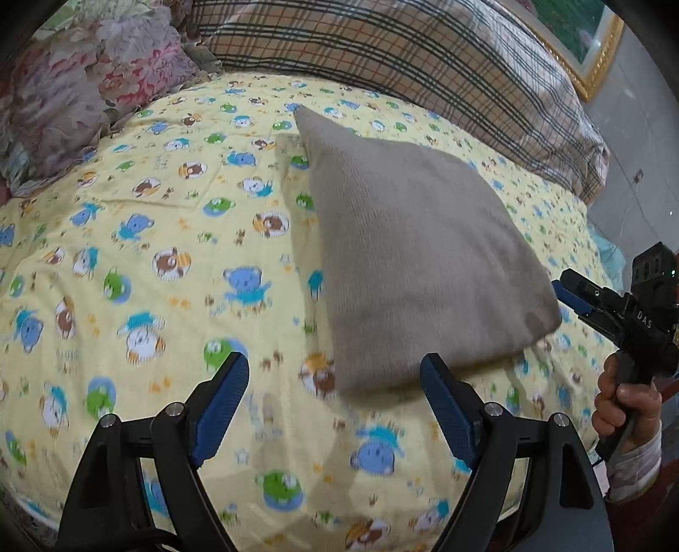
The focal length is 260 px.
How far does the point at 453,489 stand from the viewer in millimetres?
131

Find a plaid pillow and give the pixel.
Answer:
(403,55)

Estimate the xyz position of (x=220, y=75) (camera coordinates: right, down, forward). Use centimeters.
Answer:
(-21.9, -40.3, 35.1)

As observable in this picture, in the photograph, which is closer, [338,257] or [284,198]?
[338,257]

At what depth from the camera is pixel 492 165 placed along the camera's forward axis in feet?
1.600

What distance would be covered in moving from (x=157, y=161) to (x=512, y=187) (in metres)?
0.662

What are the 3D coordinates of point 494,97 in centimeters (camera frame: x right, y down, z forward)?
(37.9, -44.1, 41.3)

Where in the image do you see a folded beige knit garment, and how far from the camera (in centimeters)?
(420, 255), 16.6 centimeters

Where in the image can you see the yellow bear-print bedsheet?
[127, 263]

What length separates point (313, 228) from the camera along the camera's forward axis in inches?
9.18

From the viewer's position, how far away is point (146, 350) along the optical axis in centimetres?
12.8

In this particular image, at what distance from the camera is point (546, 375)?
0.217 meters

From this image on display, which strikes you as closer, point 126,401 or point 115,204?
point 126,401

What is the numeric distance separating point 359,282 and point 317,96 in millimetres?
393

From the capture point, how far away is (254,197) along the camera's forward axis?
234 millimetres

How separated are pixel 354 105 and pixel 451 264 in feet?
1.213

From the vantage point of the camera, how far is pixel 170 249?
0.176m

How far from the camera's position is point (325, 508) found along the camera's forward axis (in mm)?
111

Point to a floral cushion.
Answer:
(76, 81)

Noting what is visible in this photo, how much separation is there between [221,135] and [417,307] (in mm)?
307

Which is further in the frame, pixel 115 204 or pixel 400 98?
pixel 400 98
